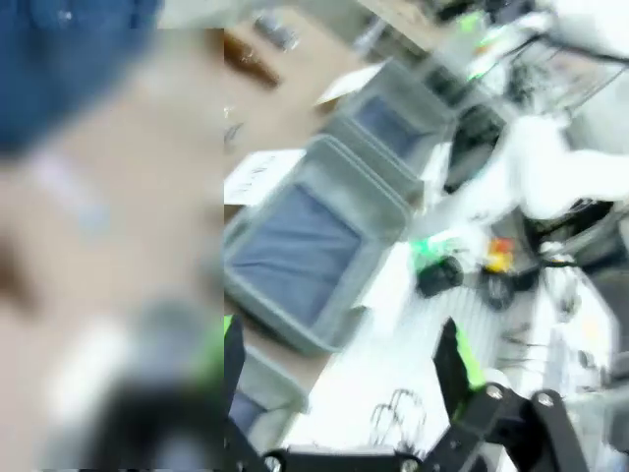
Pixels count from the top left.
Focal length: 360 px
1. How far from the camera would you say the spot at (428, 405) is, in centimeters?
73.2
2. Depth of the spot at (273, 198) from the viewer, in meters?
0.575
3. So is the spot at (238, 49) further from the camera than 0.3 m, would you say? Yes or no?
yes
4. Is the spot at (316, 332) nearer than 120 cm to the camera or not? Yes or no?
yes
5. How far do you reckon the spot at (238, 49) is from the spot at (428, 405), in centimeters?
88.4
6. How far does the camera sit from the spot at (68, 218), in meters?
0.424
